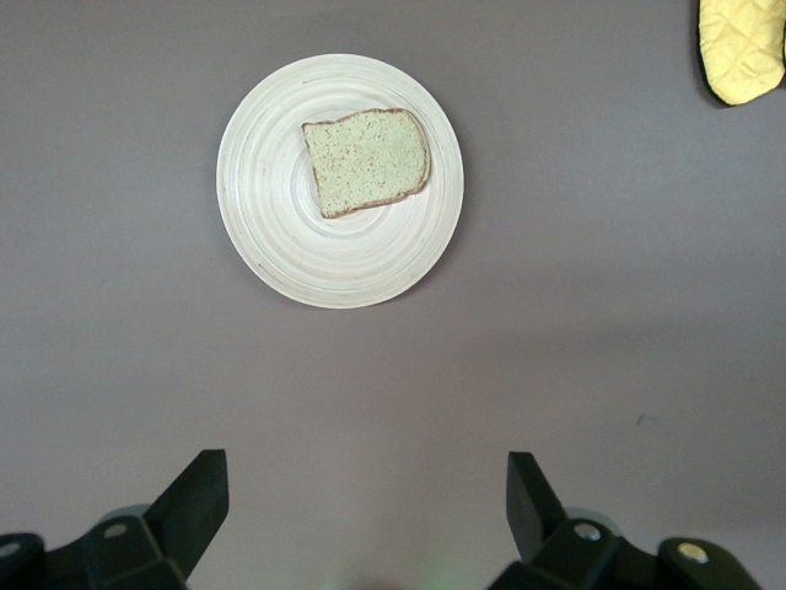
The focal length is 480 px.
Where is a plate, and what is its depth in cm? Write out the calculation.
Location: (359, 258)
Endpoints: (340, 54), (340, 307)
Apparent span = 307 - 54 = 253 px
Actual span: about 30.4 cm
Distance from the camera = focal length * actual span / apparent span = 480 * 30.4 / 253 = 57.7 cm
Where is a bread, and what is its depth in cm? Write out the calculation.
Location: (370, 154)
Endpoints: (314, 171), (428, 146)
Apparent span = sqrt((428 - 314)^2 + (171 - 146)^2) = 117 px
Actual span: about 14.3 cm
Distance from the camera = focal length * actual span / apparent span = 480 * 14.3 / 117 = 58.7 cm
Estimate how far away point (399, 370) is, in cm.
65.0
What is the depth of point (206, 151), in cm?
61.6
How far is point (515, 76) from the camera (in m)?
0.588
